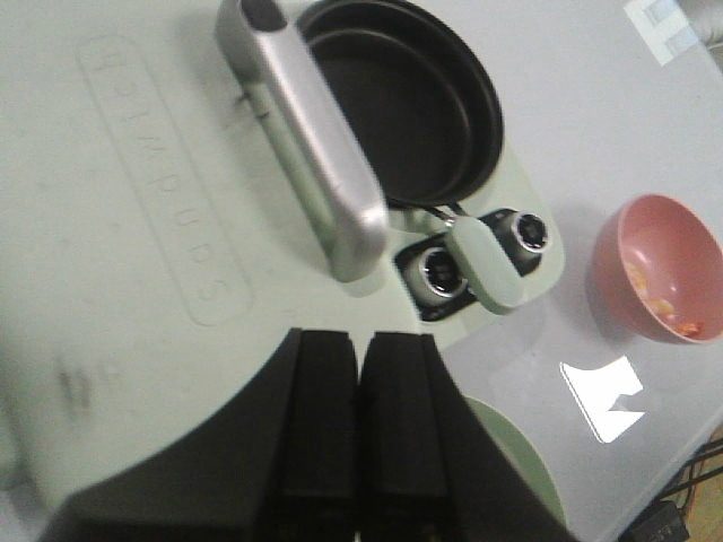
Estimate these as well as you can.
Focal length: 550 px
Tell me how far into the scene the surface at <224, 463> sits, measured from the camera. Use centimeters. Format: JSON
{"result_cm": 7.1}
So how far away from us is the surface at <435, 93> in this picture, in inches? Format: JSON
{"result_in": 16.8}
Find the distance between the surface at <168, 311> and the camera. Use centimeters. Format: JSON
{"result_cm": 21.8}
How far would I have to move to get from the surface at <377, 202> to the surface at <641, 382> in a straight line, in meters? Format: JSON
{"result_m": 0.382}
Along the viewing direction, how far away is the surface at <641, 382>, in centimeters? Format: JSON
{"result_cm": 48.3}
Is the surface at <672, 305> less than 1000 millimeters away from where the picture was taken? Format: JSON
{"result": true}
